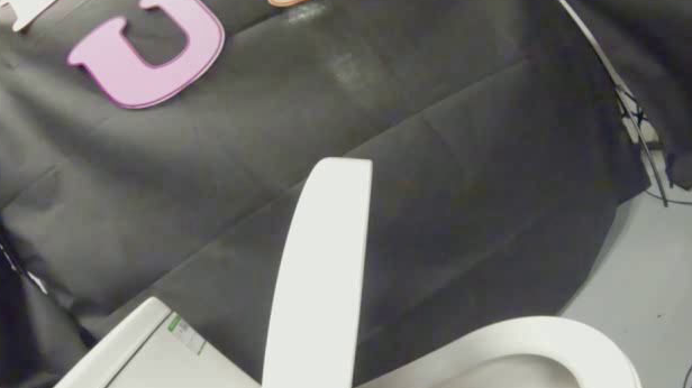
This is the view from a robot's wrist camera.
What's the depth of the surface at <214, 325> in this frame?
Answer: 24.2 inches.
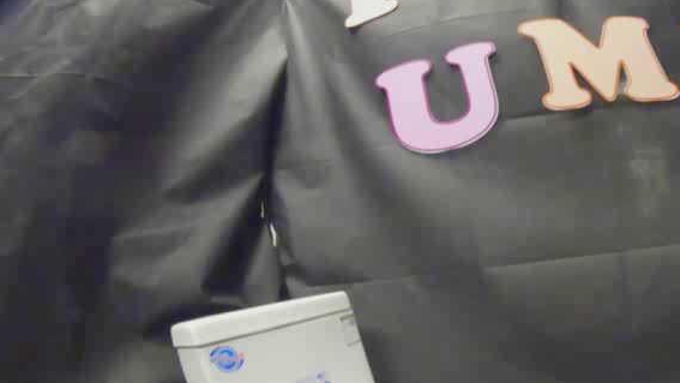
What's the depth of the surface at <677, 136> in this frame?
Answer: 23.9 inches.
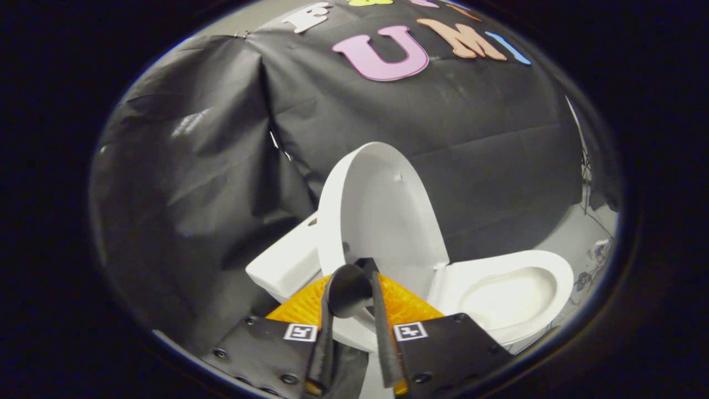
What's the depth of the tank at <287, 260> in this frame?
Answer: 7.9 inches.
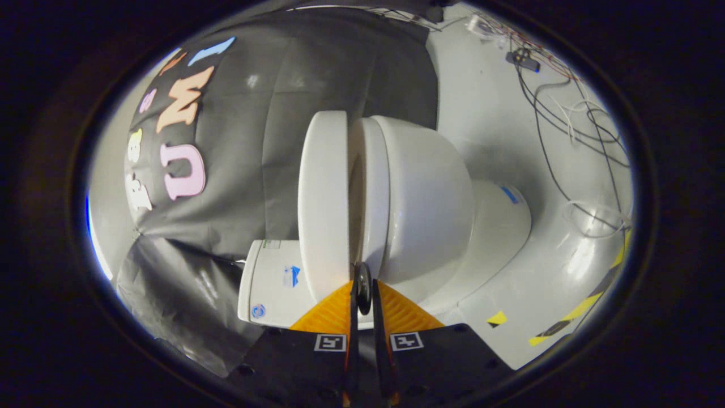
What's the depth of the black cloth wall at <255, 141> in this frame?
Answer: 21.1 inches.
